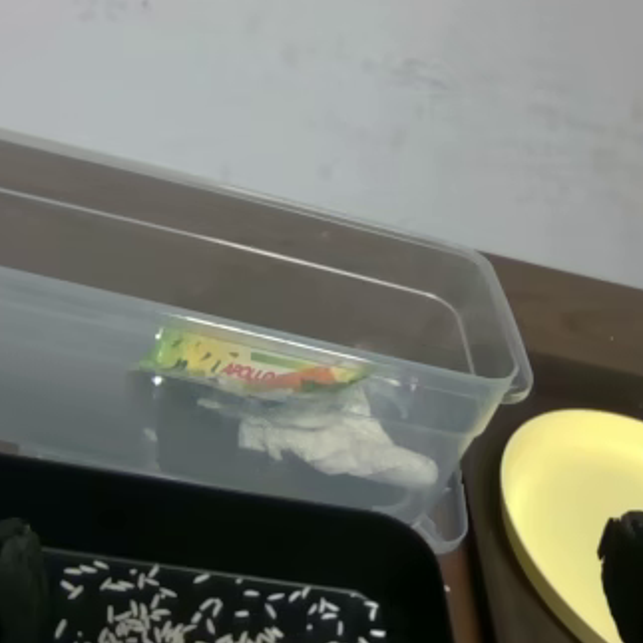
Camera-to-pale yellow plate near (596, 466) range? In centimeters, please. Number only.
38.3

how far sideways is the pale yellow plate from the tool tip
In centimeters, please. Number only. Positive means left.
-16.4

